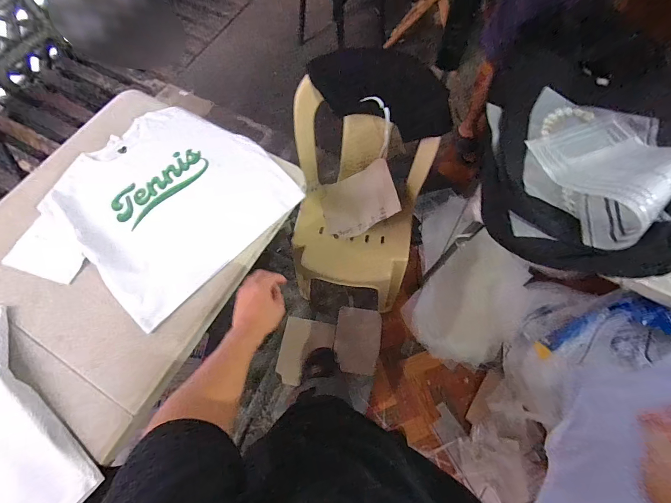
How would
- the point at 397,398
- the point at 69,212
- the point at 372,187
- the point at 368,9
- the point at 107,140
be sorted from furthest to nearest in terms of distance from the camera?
the point at 368,9 > the point at 397,398 > the point at 372,187 > the point at 107,140 > the point at 69,212

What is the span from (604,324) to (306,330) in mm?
1015

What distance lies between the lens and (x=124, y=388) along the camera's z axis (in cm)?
60.3

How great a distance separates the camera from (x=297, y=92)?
2.979ft

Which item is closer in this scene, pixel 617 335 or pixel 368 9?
pixel 617 335

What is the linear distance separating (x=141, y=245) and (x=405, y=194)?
2.553ft

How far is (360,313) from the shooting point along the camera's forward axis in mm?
1401

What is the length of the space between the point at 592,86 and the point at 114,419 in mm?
1310

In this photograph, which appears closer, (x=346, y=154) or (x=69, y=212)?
(x=69, y=212)

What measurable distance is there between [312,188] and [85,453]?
0.907 meters

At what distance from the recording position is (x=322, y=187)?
116.8 cm

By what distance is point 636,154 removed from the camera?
0.704 metres

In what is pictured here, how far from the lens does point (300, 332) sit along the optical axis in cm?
138.6

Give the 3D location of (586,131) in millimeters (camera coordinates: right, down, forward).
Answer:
(626, -301, 785)

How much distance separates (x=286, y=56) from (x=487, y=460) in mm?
2600

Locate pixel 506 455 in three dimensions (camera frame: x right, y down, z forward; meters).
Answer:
(0.643, 0.768, 1.183)

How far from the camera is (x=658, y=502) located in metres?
0.327

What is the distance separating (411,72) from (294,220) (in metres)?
0.567

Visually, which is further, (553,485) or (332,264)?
(332,264)

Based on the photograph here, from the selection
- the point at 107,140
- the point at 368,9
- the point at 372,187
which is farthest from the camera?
the point at 368,9

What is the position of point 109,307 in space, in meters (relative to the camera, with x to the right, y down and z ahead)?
(-0.473, 0.116, 0.659)

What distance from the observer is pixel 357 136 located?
1.024 m
